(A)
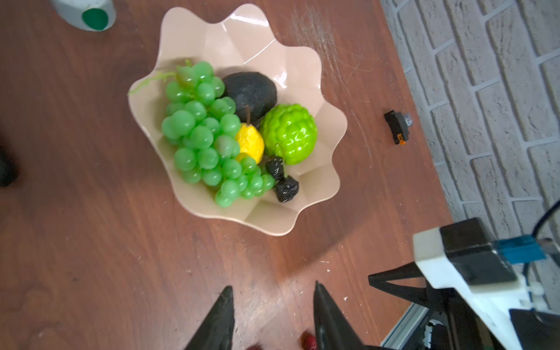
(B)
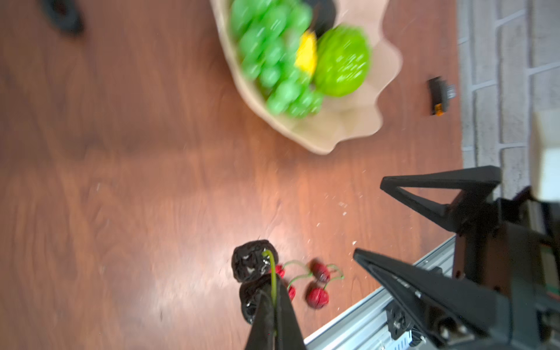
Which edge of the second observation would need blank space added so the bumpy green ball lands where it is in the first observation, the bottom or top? top
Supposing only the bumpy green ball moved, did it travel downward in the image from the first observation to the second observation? no
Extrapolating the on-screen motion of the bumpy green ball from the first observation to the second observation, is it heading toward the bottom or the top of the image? the top
